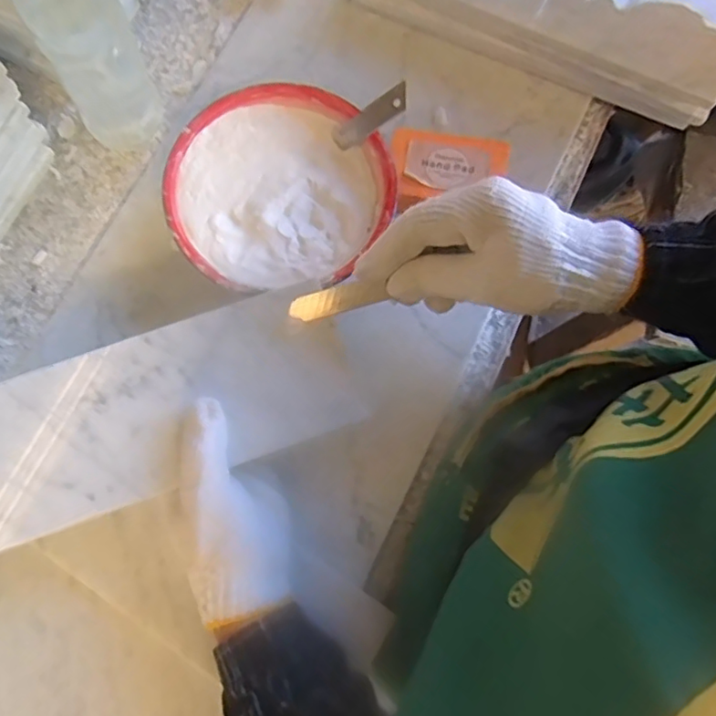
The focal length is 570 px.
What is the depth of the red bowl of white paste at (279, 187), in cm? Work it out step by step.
Edge pixels: (162, 187), (397, 187)
Actual size ~ 18.2 cm
Apparent size = 397 - 162 = 235 px
Depth = focal length * actual size / apparent size = 570 * 18.2 / 235 = 44.1 cm
